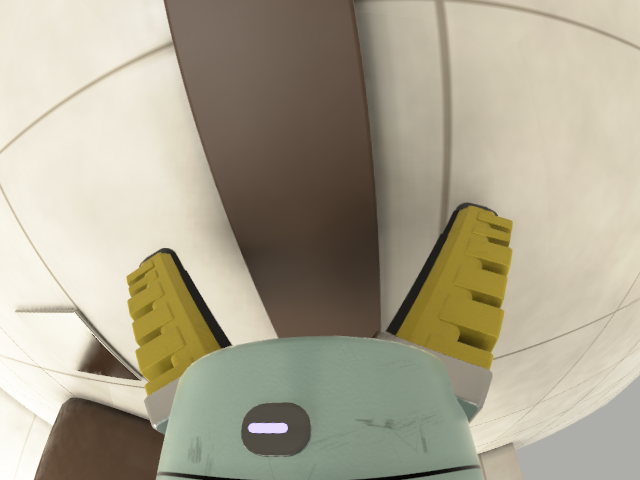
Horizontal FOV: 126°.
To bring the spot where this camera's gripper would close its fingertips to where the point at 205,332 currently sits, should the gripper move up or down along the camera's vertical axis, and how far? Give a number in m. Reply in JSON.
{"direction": "down", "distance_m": 0.019}

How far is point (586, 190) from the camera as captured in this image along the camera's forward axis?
13.7 cm

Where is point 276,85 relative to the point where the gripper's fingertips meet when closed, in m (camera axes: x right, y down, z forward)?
(-0.011, -0.056, -0.035)

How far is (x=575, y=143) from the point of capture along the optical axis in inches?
4.68

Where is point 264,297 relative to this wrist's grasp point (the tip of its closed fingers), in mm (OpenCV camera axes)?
(-25, 22, 21)

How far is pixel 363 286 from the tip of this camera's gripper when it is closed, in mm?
33

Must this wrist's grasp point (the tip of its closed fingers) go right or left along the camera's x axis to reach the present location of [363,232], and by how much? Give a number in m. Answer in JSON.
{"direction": "right", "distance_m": 0.020}

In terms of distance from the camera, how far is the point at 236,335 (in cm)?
20.8

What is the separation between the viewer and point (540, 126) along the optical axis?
0.116 meters

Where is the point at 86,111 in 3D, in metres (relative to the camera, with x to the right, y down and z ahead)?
(-0.120, -0.066, 0.106)

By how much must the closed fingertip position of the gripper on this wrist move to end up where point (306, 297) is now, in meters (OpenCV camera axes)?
(-0.004, 0.022, 0.021)

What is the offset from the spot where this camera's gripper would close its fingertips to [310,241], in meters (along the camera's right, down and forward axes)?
(-0.001, -0.006, 0.002)

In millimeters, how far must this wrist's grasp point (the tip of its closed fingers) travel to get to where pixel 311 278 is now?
18

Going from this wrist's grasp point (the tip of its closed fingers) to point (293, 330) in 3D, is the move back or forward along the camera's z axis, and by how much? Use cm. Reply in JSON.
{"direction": "forward", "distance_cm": 3.7}

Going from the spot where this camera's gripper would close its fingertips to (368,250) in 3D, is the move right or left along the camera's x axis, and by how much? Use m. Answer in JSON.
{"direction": "right", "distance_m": 0.023}

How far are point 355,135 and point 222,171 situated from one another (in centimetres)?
4.9

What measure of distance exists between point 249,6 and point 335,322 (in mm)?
146

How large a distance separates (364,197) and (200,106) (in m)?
0.068

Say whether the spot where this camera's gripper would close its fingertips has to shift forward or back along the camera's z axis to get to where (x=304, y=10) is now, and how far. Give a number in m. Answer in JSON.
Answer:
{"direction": "back", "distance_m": 0.049}

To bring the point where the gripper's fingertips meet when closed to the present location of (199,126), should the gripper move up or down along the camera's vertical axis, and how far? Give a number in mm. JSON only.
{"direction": "up", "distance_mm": 46}
